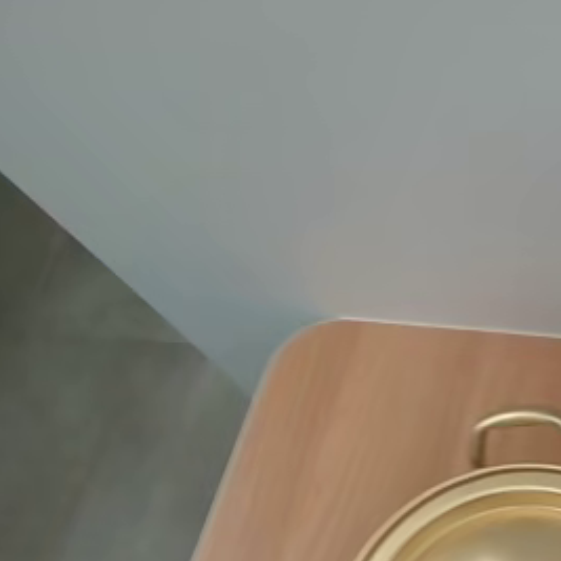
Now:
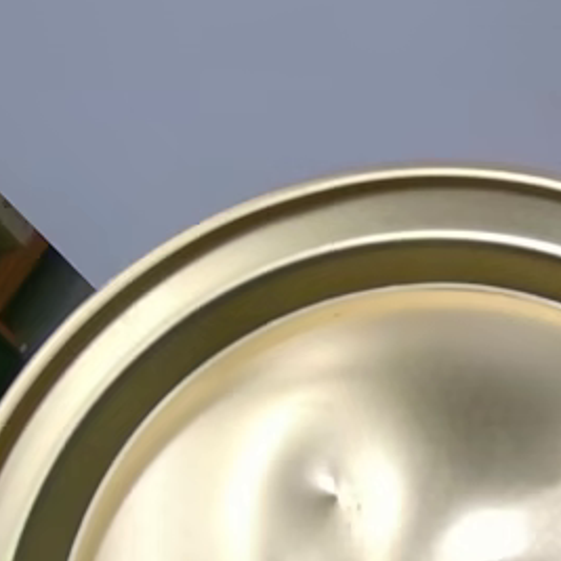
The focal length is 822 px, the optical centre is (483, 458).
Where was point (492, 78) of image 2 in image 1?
out of view
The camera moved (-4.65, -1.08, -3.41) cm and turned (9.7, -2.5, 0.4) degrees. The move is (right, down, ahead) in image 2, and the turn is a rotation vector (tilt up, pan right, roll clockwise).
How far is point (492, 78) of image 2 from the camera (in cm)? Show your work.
Same point in image 1: out of view, so can't triangulate
Depth ≈ 29.4 cm
